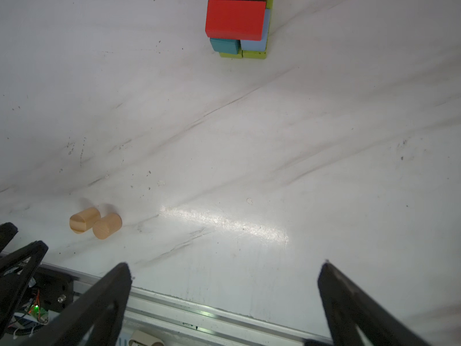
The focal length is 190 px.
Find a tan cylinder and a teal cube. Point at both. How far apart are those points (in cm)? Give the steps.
Tan cylinder: pixel (109, 223), depth ~ 30.0 cm
Teal cube: pixel (223, 45), depth ~ 22.7 cm
Gap across the image ~ 27.9 cm
Depth gap = 30.0 - 22.7 = 7.3 cm
Straight-line distance = sqrt(gap across the image**2 + depth gap**2) = sqrt(27.9**2 + 7.3**2) = 28.8 cm
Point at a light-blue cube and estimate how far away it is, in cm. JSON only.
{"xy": [250, 45], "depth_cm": 22.6}
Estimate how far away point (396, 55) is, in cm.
23.2
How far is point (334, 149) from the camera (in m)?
0.256
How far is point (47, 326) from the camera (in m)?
0.060
